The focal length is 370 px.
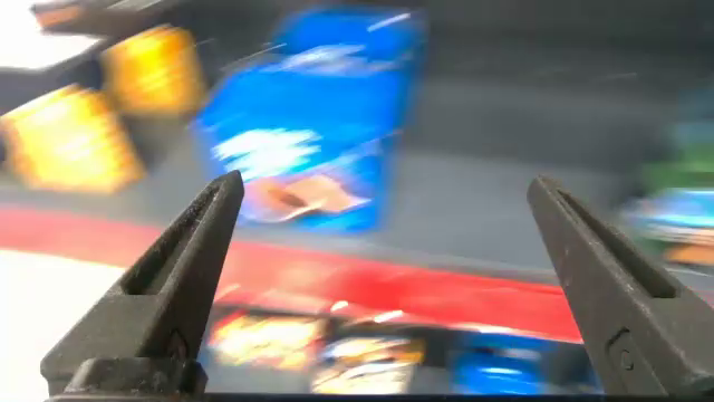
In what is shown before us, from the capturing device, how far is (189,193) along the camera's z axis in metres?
0.282

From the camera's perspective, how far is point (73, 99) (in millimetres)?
238

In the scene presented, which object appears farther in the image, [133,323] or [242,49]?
[242,49]

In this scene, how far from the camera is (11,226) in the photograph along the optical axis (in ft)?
0.855

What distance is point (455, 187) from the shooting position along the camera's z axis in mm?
297

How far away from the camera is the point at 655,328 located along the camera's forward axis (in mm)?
69

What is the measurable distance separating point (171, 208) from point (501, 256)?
24.2 cm

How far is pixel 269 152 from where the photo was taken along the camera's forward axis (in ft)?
0.713

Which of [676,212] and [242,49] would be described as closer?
[676,212]

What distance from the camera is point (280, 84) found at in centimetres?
23.1

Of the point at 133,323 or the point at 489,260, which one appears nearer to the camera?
the point at 133,323

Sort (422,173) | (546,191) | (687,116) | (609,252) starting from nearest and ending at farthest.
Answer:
(609,252) < (546,191) < (422,173) < (687,116)

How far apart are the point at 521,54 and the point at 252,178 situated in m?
0.352

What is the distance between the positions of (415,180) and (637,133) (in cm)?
25.3

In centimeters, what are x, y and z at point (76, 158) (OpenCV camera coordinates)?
(-20.8, -3.5, 26.7)

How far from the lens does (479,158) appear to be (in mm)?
326

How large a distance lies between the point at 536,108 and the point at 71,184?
438mm

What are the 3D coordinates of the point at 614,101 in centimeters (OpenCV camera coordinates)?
(29.2, -11.9, 41.0)

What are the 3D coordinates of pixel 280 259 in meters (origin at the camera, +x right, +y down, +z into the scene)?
(-0.052, 0.036, 0.247)

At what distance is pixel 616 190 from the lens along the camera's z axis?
0.307 meters

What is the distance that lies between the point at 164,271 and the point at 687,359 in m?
0.104

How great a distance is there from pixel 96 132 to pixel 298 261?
173 mm

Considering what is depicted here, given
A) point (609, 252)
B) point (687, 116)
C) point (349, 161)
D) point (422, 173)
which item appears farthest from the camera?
point (687, 116)
